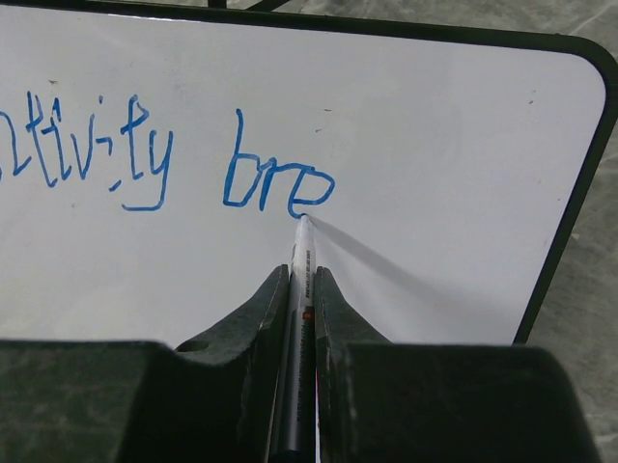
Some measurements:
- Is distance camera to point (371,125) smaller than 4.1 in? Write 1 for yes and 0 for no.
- 0
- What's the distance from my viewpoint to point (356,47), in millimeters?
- 158 mm
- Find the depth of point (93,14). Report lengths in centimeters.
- 18.1 cm
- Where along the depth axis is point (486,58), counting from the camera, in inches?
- 5.8 in
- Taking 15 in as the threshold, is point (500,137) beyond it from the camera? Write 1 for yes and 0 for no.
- 0
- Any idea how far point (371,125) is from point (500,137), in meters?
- 0.054 m
